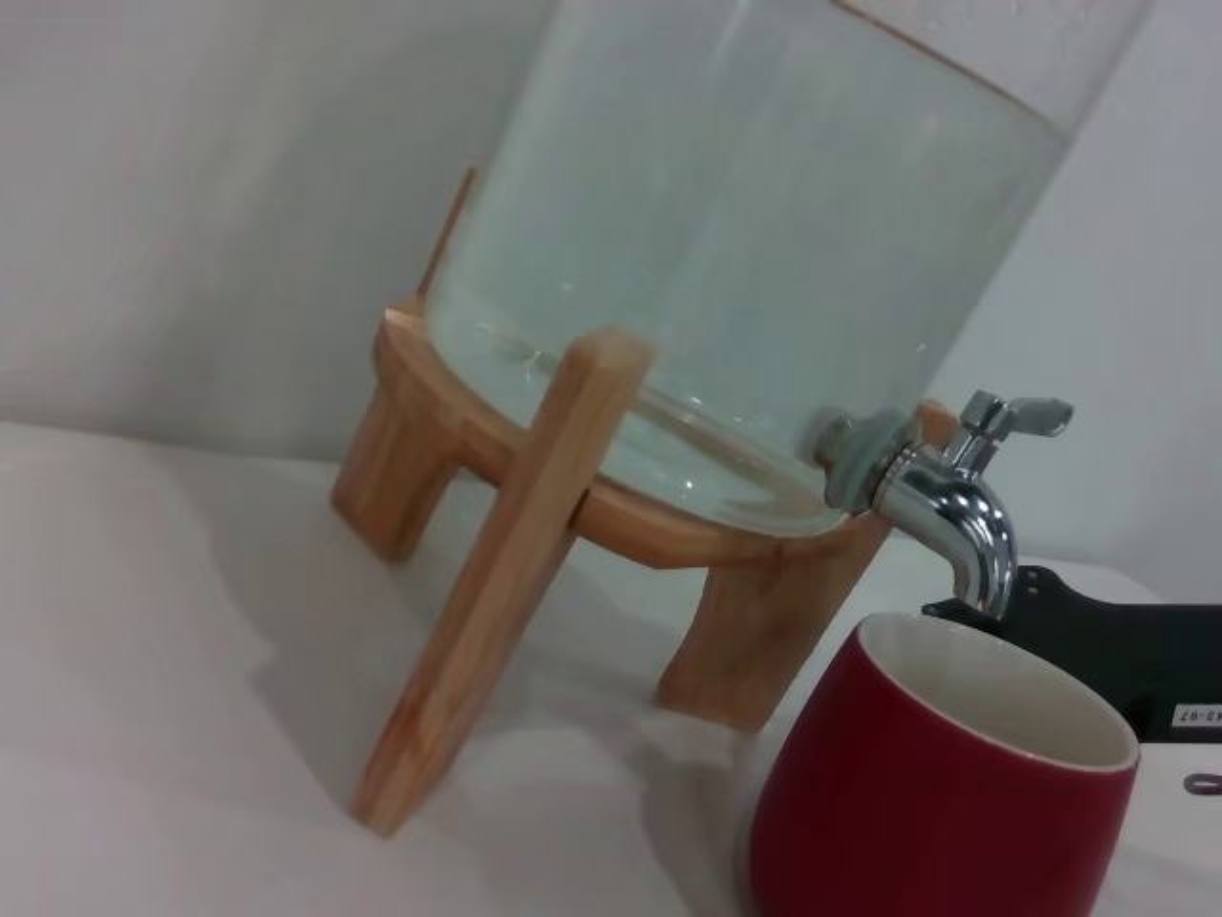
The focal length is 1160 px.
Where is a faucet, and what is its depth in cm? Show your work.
Location: (946, 501)
Endpoints: (806, 435), (1000, 500)
Size in the image = sqrt((1000 - 806)^2 + (500 - 435)^2) = 205 px
True size: about 5.2 cm
Depth = focal length * true size / size in the image = 1160 * 5.2 / 205 = 29.4 cm
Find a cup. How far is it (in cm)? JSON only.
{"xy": [917, 805], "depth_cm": 26.5}
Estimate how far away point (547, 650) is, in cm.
40.1
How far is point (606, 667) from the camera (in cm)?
40.8
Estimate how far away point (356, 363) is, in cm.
44.4
